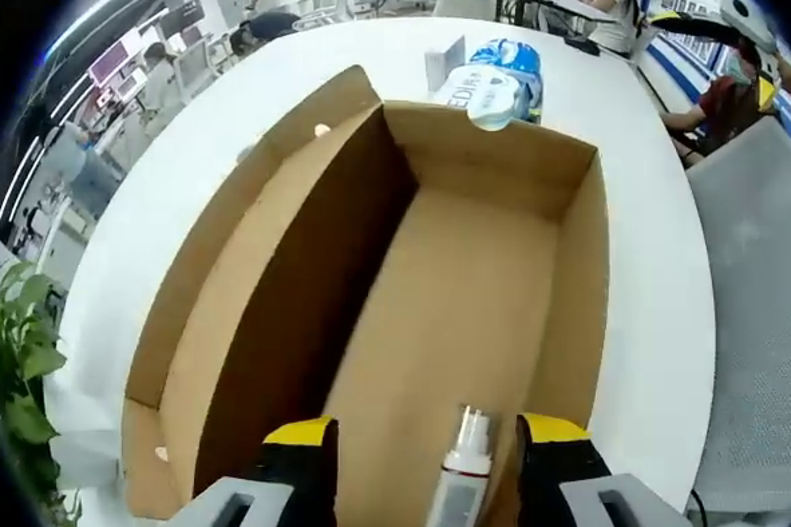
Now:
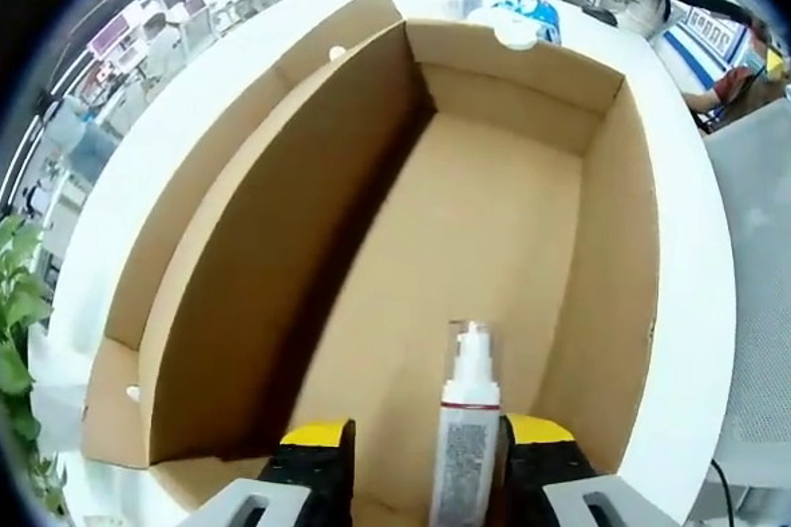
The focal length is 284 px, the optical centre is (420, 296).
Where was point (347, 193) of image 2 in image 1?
[341, 279]
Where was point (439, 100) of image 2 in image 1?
[421, 176]
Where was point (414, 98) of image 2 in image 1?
[397, 176]
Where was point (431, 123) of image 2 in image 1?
[415, 198]
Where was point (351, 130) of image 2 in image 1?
[341, 224]
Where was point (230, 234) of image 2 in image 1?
[248, 337]
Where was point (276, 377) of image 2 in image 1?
hidden
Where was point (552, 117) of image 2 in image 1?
[527, 187]
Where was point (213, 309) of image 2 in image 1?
[239, 394]
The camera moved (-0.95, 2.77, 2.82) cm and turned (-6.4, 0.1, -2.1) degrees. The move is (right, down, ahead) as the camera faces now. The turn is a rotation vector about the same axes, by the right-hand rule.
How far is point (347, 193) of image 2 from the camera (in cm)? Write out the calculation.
Same point in image 1: (341, 279)
Lens distortion: too large to triangulate
Depth ~ 15.8 cm
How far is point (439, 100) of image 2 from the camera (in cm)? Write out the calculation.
Same point in image 1: (421, 176)
Lens distortion: too large to triangulate
Depth ~ 18.8 cm
